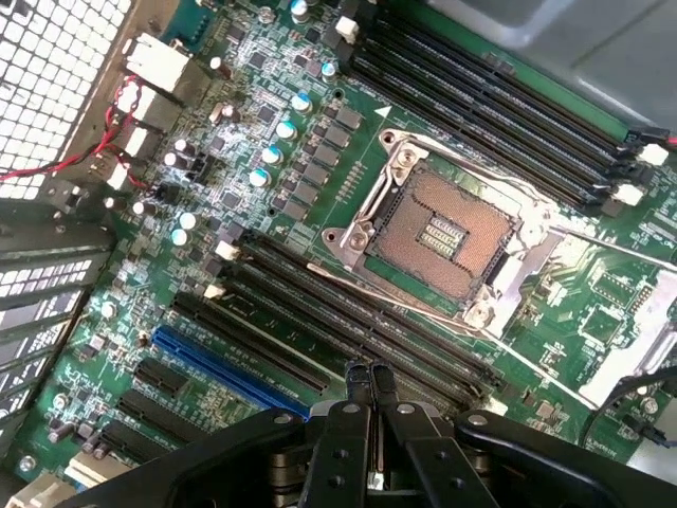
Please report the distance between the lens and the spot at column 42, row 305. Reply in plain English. The spot at column 42, row 305 is at a depth of 18.8 cm.
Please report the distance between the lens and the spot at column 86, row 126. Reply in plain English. The spot at column 86, row 126 is at a depth of 17.9 cm.
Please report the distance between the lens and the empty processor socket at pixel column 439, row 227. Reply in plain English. The empty processor socket at pixel column 439, row 227 is at a depth of 20.5 cm.
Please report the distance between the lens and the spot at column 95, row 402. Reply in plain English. The spot at column 95, row 402 is at a depth of 22.4 cm.
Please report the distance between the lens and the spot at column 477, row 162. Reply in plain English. The spot at column 477, row 162 is at a depth of 20.3 cm.
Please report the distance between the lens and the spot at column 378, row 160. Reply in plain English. The spot at column 378, row 160 is at a depth of 20.4 cm.
